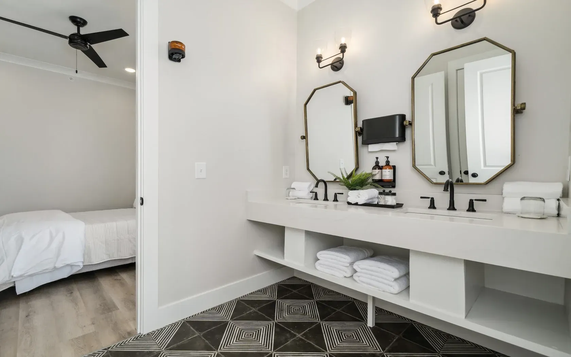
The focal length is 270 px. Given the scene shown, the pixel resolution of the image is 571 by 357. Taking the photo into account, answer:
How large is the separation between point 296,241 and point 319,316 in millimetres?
542

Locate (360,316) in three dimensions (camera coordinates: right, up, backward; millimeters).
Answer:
(536, -979, -1918)

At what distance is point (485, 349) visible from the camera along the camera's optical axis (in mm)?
1529

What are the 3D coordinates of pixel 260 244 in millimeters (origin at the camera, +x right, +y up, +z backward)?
(-223, -594, -2406)

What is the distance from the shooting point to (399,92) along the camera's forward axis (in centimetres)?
197

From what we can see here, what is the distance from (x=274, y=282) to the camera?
99.0 inches

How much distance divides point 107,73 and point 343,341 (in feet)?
16.1

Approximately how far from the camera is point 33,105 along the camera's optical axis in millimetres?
3822

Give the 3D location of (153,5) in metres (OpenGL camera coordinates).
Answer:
(-0.84, 1.10, -1.72)

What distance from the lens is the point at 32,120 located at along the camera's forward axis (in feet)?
12.5

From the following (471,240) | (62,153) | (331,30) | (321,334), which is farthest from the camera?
(62,153)

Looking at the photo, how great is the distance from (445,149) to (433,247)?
2.51ft

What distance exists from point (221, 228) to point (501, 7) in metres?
2.30

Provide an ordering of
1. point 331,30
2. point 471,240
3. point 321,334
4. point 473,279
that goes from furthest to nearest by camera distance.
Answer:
point 331,30, point 321,334, point 473,279, point 471,240

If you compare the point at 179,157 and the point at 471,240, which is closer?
the point at 471,240

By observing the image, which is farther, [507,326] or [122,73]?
[122,73]

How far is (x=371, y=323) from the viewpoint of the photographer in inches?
69.2

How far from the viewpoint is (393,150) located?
6.57ft

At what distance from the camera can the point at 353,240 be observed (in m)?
2.31

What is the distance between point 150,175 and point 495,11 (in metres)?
2.30

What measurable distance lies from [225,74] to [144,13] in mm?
637

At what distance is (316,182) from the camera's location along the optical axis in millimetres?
2502

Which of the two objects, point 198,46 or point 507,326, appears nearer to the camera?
point 507,326
